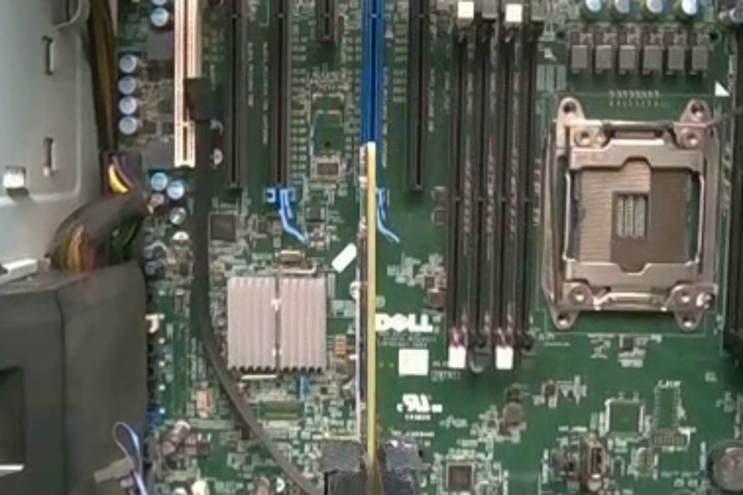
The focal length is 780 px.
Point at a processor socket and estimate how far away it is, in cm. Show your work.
Pixel: (631, 185)
Opposite edges: (629, 310), (632, 121)
Apparent size = √((632 - 629)² + (310 - 121)²) = 189 px
Real size ≈ 8.4 cm
Depth = focal length · real size / apparent size = 780 · 8.4 / 189 = 34.7 cm
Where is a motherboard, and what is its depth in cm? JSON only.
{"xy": [541, 67], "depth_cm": 34.6}
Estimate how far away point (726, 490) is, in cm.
35.3
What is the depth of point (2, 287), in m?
0.24
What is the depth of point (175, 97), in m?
0.34
